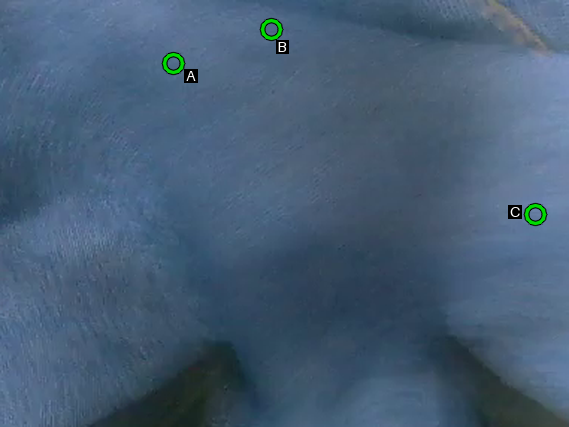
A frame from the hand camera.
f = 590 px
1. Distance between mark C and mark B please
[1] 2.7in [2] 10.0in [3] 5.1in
1
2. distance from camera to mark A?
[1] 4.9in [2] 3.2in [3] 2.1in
1
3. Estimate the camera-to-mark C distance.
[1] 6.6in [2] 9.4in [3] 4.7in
3
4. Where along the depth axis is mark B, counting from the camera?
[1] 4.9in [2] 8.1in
1
